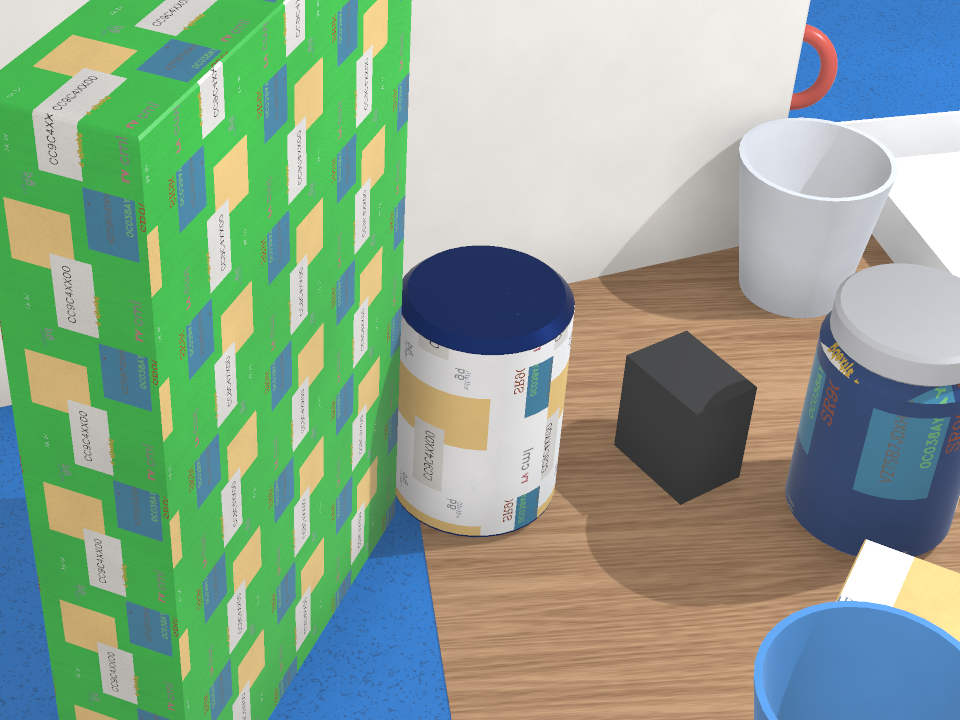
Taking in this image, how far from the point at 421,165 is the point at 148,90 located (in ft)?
1.20

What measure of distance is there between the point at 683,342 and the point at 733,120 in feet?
0.52

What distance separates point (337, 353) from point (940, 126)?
52.1 centimetres

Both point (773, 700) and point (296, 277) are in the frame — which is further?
point (773, 700)

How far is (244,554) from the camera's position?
1.943ft

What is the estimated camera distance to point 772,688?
0.62 metres

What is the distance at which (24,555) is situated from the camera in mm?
729

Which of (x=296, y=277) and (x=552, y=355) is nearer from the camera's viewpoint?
(x=296, y=277)

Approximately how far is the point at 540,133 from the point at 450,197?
5.4 cm

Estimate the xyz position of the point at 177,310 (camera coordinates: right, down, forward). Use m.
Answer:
(-0.086, -0.014, 0.488)

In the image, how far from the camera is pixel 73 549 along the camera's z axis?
0.55m

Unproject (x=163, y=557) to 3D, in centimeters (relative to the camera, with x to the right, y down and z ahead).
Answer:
(-9.9, 6.2, 53.4)

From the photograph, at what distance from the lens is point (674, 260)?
928 millimetres

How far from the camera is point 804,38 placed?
100.1 cm

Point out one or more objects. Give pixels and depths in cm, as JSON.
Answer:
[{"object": "can", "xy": [481, 389], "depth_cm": 69.4}, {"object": "jar", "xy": [882, 414], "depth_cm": 69.9}]

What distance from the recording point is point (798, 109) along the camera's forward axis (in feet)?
3.38

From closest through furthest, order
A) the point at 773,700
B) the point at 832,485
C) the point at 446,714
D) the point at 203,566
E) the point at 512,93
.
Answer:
the point at 203,566, the point at 773,700, the point at 446,714, the point at 832,485, the point at 512,93

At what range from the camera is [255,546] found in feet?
1.97
